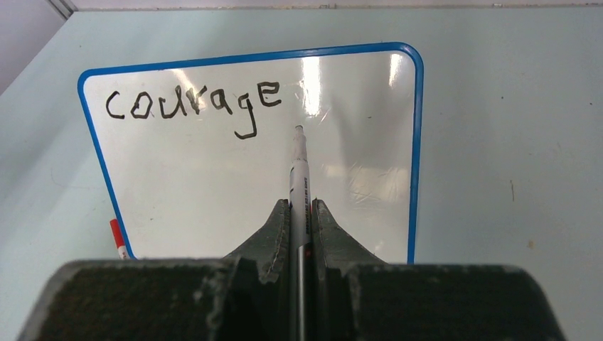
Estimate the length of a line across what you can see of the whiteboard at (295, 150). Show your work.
Actual size ≈ 29.8 cm
Edge pixels: (95, 147), (419, 153)
Size in pixels = √((419 − 95)² + (153 − 147)²) = 324 px
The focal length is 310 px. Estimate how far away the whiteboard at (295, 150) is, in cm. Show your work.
Distance from the camera = focal length × actual size ÷ size in pixels = 310 × 29.8 ÷ 324 = 28.5 cm
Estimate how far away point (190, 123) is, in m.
0.267
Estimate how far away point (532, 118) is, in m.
0.366
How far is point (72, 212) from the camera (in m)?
0.416
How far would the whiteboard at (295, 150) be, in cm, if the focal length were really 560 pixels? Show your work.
Distance from the camera = focal length × actual size ÷ size in pixels = 560 × 29.8 ÷ 324 = 51.5 cm
